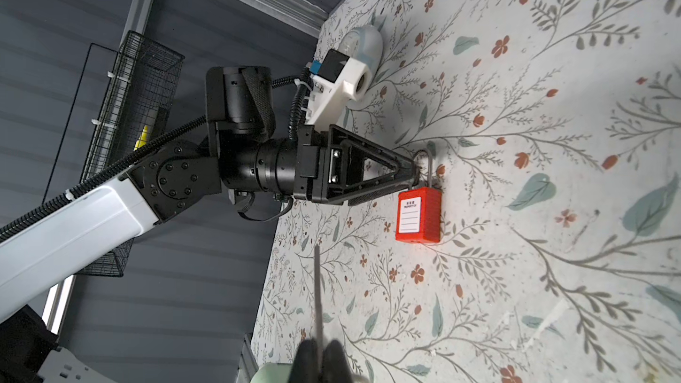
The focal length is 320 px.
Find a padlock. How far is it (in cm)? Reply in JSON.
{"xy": [418, 229], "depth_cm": 28.1}
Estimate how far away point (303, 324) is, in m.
0.484
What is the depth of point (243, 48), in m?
0.735
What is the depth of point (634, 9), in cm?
18.8
